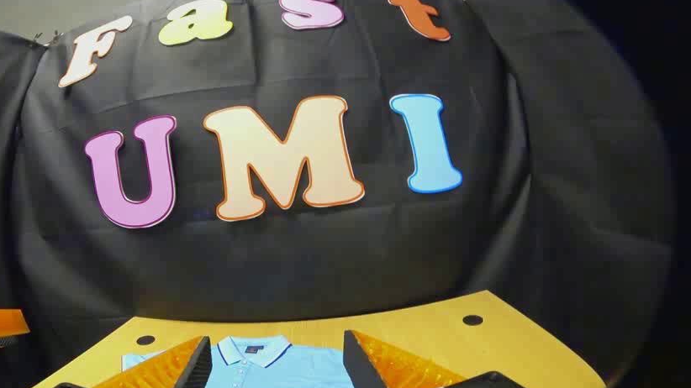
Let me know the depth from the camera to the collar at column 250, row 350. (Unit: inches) 19.2
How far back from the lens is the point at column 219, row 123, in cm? 59.4
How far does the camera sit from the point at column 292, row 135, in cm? 64.1
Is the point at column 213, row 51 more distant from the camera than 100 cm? no
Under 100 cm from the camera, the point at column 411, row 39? yes
